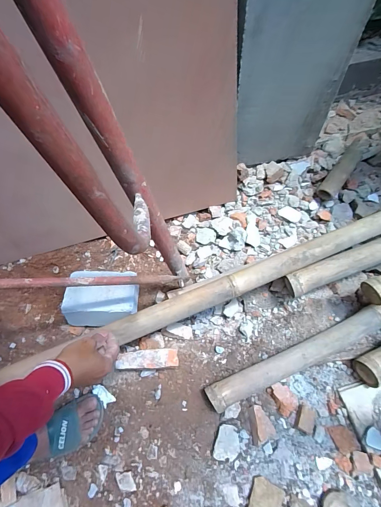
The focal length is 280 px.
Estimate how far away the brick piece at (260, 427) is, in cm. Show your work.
Edge pixels: (254, 404), (263, 444)
Actual span ≈ 10.3 cm
Apparent span = √((263 - 254)² + (444 - 404)²) = 41 px
Distance from the camera = focal length × actual span / apparent span = 280 × 10.3 / 41 = 70.3 cm
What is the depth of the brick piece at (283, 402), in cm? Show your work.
Edge pixels: (273, 385), (289, 416)
Actual span ≈ 9.2 cm
Apparent span = √((289 - 273)² + (416 - 385)²) = 35 px
Distance from the camera = focal length × actual span / apparent span = 280 × 9.2 / 35 = 73.6 cm
